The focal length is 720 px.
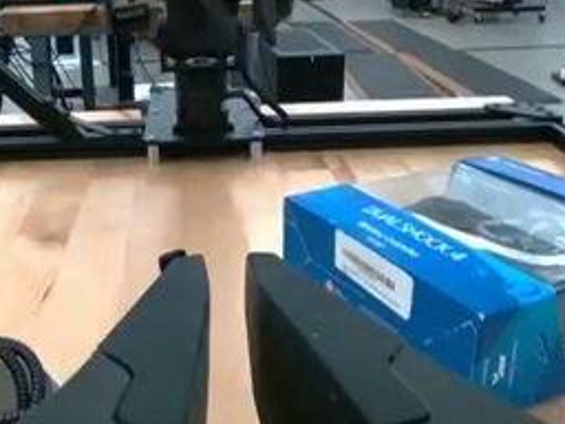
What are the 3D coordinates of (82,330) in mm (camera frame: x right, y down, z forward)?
(-131, 77, 454)

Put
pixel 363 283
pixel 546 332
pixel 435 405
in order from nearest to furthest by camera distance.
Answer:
pixel 435 405 → pixel 546 332 → pixel 363 283

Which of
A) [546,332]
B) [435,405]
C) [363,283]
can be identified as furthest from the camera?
[363,283]

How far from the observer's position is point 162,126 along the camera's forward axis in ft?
2.571

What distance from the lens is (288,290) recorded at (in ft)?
0.301

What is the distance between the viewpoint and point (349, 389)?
0.068m

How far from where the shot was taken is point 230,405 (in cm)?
39.6

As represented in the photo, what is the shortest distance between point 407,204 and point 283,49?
2702mm

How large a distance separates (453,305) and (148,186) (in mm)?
392

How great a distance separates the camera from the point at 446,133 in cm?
82.4

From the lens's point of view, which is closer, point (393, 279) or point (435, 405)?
point (435, 405)

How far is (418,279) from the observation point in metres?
0.389

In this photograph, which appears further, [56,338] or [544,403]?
[56,338]

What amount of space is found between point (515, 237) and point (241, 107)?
0.452 metres

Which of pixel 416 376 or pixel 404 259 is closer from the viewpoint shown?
pixel 416 376

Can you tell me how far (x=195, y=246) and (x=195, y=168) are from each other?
7.23 inches

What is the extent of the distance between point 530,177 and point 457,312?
0.198 meters

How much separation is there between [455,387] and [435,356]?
330 millimetres

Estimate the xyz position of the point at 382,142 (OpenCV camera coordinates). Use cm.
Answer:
(10.7, -7.9, 81.2)

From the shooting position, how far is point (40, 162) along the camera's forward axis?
2.490 ft

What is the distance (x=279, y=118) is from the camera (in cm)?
81.6

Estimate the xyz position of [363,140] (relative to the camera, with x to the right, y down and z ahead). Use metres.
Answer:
(0.086, -0.081, 0.809)

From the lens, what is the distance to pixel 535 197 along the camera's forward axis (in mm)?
503
